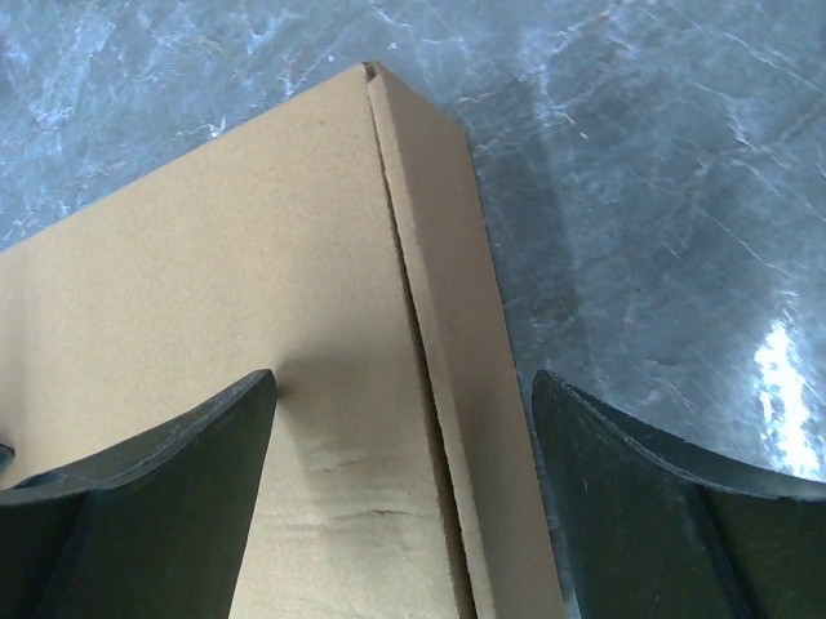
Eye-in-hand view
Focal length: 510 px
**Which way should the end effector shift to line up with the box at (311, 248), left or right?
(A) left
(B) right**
(A) left

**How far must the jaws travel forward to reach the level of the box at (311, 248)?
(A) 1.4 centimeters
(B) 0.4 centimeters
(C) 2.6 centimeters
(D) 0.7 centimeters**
(C) 2.6 centimeters

